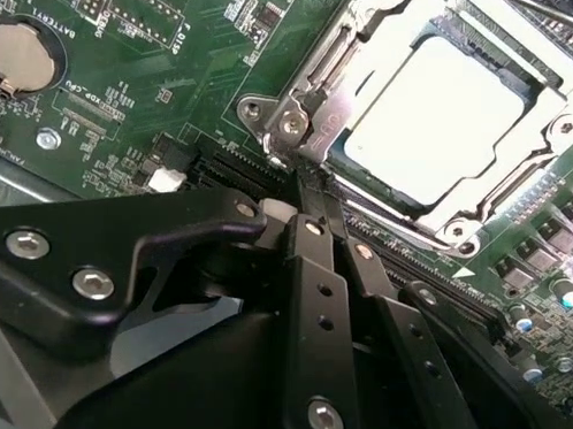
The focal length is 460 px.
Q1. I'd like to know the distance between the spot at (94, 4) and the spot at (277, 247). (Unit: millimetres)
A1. 88 mm

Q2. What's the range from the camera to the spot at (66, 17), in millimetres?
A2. 131 mm

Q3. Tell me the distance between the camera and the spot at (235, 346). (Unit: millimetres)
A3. 77 mm

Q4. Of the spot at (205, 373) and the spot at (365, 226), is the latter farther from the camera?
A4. Yes

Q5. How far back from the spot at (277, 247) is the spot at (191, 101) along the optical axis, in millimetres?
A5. 31 mm

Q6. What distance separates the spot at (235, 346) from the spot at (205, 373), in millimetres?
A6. 9 mm

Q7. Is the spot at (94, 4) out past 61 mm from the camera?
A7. Yes

